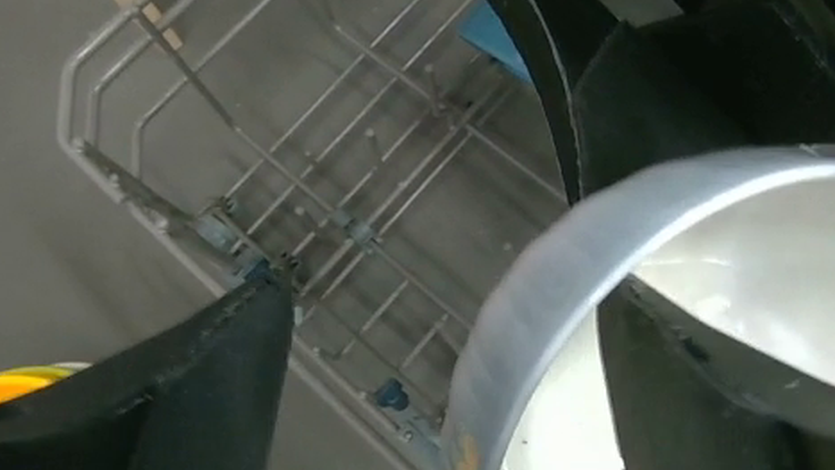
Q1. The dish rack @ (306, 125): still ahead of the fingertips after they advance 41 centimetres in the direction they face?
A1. no

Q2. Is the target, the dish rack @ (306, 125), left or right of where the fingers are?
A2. The answer is left.

